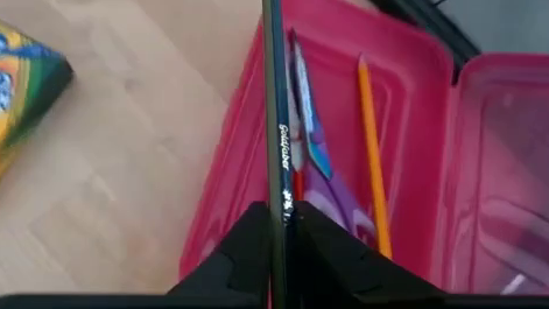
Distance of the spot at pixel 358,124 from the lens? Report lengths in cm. 28.4
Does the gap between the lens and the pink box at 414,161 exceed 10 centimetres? yes
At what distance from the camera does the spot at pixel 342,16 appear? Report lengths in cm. 27.0
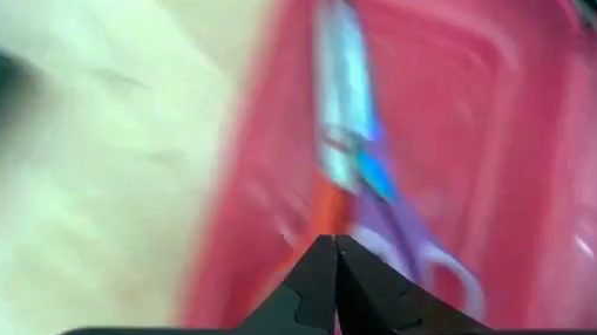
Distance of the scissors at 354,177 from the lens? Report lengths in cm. 18.0
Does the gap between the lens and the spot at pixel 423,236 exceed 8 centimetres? yes
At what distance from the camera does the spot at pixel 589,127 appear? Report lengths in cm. 20.6
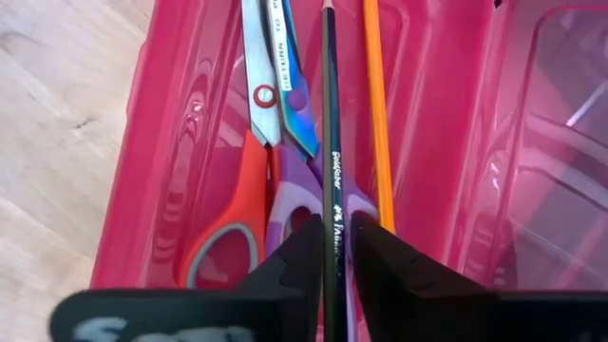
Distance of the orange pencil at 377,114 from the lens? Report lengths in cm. 15.5
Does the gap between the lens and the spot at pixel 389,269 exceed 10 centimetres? no
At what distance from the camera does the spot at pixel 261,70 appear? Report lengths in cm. 14.8
